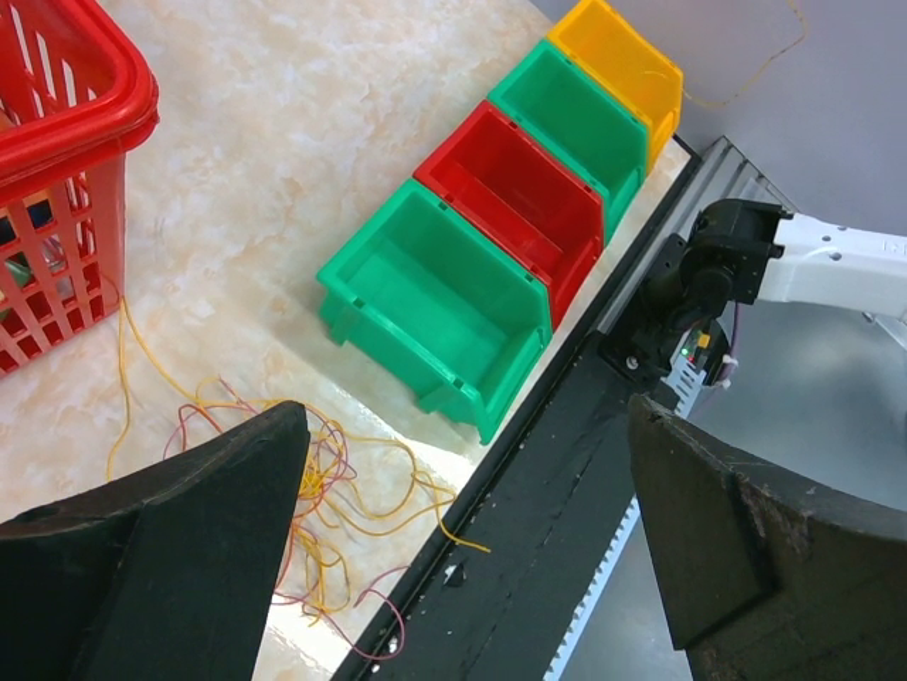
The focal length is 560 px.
**Tell the distance of the fingers tips to the red basket seen at (77, 85). I need it in centimeters. Round it. Answer in JSON.**
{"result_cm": 22}

